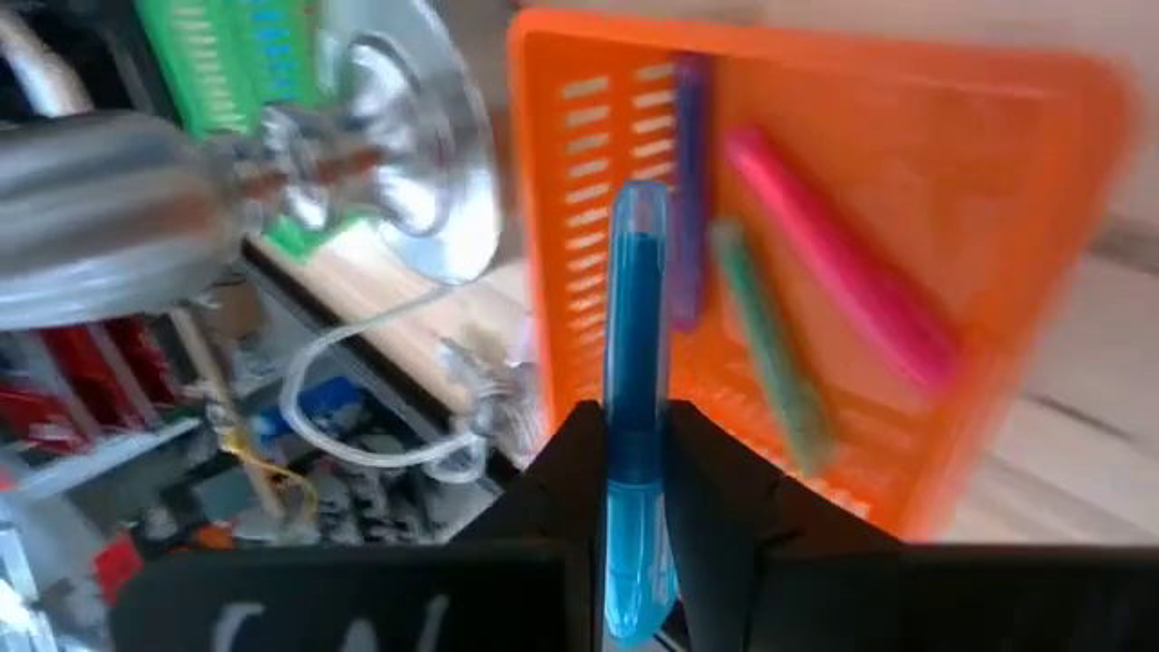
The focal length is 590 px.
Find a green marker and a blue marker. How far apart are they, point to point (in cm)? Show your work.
Green marker: at (772, 345), depth ≈ 17.9 cm
Blue marker: at (634, 363), depth ≈ 9.2 cm
Offset in the image plane ≈ 5.0 cm
Depth offset = 17.9 - 9.2 = 8.7 cm
Distance = √(offset in the image plane² + depth offset²) = √(5.0² + 8.7²) = 10.0 cm
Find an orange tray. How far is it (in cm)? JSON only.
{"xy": [1015, 109], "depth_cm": 11.8}
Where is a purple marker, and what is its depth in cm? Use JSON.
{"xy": [690, 182], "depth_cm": 17.3}
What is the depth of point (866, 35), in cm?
12.9
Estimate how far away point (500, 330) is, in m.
0.306
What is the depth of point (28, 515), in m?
2.344
